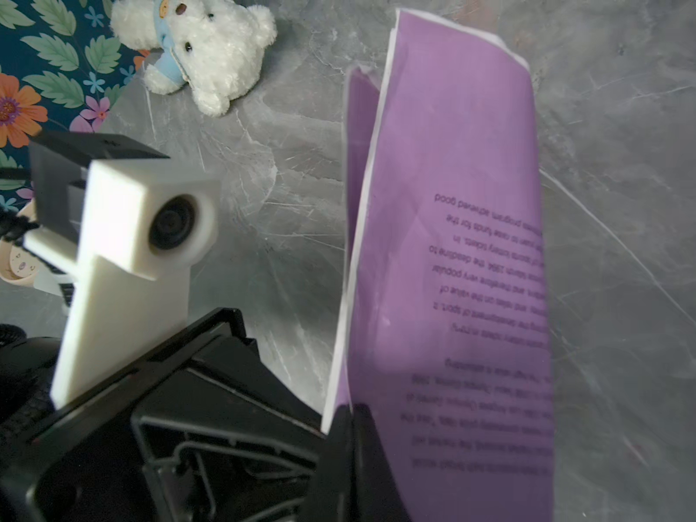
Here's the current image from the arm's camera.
Q1. If a tool sits on the right side of the white teddy bear in the camera's view and pushes it sideways, will the white teddy bear move away from the gripper?
(A) no
(B) yes
A1. (B)

Q2. Would you need to add to the white teddy bear's x-coordinate to reach the centre's x?
(A) no
(B) yes
A2. (B)

